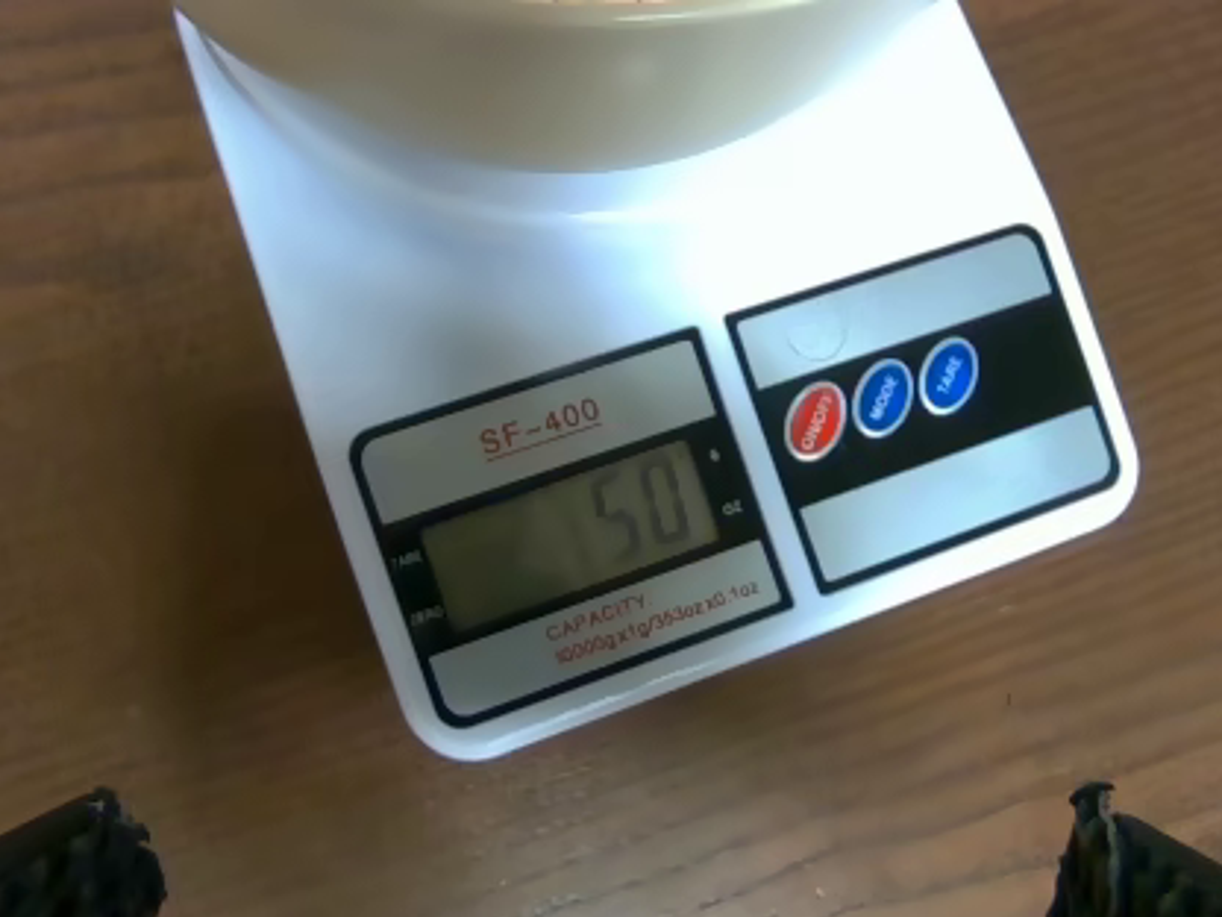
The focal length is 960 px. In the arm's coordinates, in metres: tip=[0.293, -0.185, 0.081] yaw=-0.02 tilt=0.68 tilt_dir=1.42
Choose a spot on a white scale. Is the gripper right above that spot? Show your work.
White scale: pixel (706, 386)
Going straight down, the gripper lands at: (558, 806)
Gap right in the picture ≈ 0.024 m
Gap up in the picture ≈ 0.076 m
Picture right, in the arm's axes = (cos(yaw), sin(yaw)) = (cos(-0.02), sin(-0.02)) = (1.000, -0.020)
Picture up, in the arm's axes = (-sin(yaw), cos(yaw)) = (0.020, 1.000)
Move = gap right * picture right + gap up * picture up = 0.024 * (1.000, -0.020) + 0.076 * (0.020, 1.000) = (0.026, 0.076) m
Goal = tip + move = (0.293, -0.185) + (0.026, 0.076) = (0.319, -0.109) m
Length of the move = sqrt(0.026^2 + 0.076^2) = 0.080 m
Lined up (within 0.02 m)? 0.080 >= 0.02, so no
